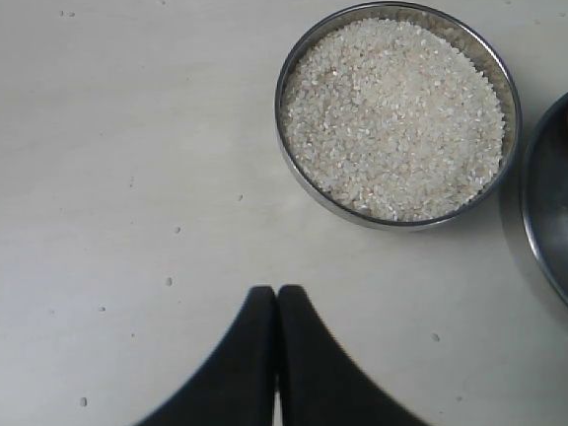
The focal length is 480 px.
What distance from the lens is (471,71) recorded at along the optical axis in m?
0.292

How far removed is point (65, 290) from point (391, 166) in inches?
8.41

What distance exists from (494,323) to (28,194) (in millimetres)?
311

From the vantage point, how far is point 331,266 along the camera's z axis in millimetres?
316

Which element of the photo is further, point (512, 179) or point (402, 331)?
point (512, 179)

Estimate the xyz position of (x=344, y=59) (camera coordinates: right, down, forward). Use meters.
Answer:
(0.037, -0.094, 0.296)

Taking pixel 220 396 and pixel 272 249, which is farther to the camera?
pixel 272 249

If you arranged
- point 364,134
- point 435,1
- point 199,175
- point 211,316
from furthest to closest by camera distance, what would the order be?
point 435,1
point 199,175
point 211,316
point 364,134

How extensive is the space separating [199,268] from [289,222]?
66 millimetres

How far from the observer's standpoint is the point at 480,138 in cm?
27.8

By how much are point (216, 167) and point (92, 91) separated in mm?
107

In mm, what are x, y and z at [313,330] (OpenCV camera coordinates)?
(5, 22, 94)

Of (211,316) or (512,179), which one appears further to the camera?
(512,179)

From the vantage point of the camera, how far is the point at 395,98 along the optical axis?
295mm

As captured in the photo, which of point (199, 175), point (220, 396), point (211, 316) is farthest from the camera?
point (199, 175)

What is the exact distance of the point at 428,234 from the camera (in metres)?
0.324

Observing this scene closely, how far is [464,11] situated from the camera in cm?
36.9

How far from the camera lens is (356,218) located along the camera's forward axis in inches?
10.13

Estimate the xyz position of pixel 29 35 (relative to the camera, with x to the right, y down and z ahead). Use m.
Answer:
(-0.187, -0.130, 0.351)

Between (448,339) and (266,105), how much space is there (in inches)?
7.68

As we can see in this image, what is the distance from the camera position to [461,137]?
27.7 centimetres

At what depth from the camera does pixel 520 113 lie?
0.275 meters

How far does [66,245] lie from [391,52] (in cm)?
23.8
